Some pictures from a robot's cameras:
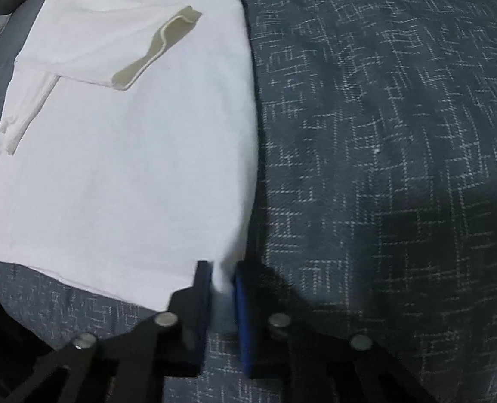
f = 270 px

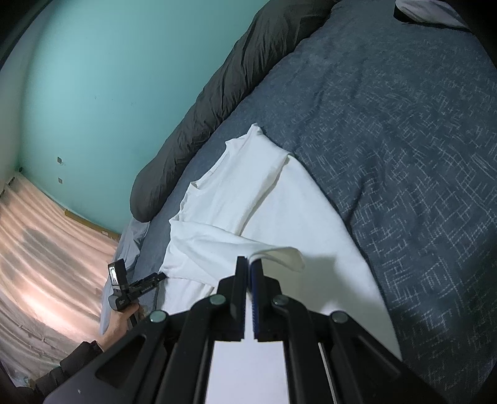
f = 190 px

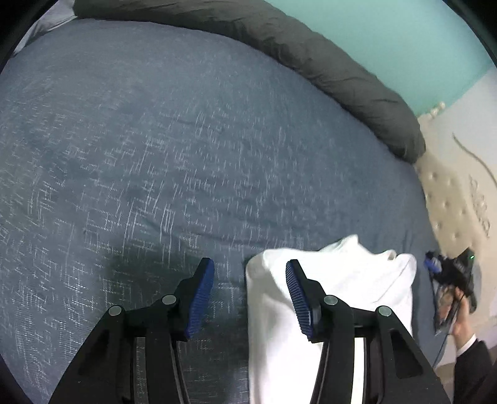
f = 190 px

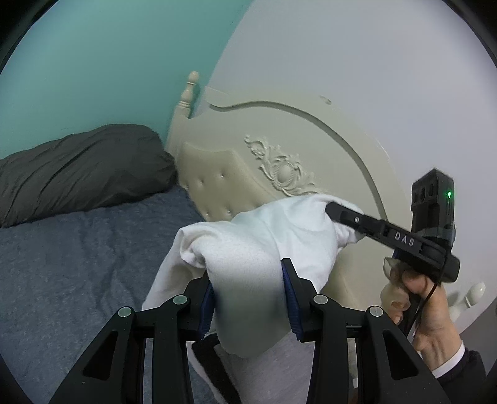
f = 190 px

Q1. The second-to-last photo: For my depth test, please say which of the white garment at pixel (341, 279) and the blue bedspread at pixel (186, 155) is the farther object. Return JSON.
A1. {"result": "white garment"}

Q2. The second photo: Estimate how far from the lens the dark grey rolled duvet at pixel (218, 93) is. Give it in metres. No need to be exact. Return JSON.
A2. {"result_m": 0.75}

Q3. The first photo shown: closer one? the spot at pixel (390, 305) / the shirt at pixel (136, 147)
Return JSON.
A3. {"result": "spot at pixel (390, 305)"}

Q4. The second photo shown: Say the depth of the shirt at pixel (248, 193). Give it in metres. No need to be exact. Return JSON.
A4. {"result_m": 0.30}

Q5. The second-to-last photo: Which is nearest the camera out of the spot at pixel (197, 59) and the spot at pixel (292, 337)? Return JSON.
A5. {"result": "spot at pixel (292, 337)"}

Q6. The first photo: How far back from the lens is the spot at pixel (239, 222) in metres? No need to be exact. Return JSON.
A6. {"result_m": 0.14}

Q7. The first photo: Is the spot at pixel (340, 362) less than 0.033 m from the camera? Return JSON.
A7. {"result": false}

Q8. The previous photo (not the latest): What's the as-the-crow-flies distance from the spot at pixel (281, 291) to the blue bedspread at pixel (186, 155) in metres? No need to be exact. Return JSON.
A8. {"result_m": 0.16}

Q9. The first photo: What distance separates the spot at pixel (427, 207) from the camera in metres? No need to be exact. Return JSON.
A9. {"result_m": 0.11}

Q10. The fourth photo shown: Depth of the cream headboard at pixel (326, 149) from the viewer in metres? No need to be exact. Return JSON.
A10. {"result_m": 0.45}

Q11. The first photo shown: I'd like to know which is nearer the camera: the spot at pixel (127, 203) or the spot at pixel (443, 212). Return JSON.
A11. {"result": "spot at pixel (443, 212)"}

